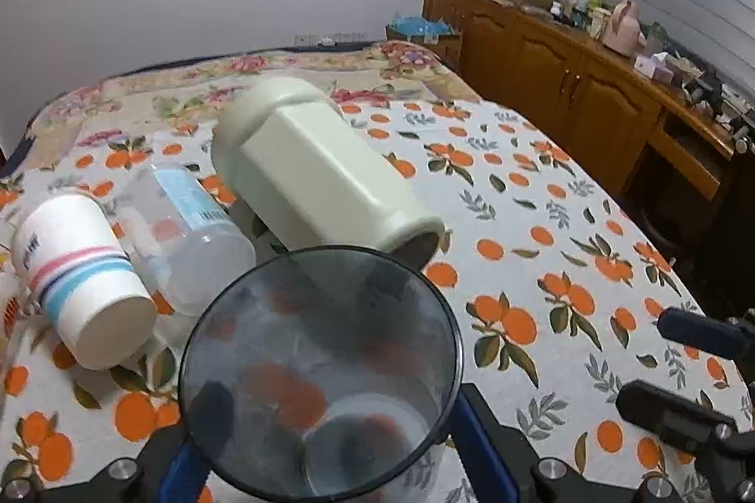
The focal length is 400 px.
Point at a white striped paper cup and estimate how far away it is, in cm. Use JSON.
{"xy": [82, 272], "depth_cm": 15.9}
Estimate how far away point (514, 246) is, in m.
0.274
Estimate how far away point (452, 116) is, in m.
0.400
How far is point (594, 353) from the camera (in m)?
0.218
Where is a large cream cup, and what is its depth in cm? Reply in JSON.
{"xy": [320, 176], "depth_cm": 18.9}
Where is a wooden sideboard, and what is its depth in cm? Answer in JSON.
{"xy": [602, 73], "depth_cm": 103.1}
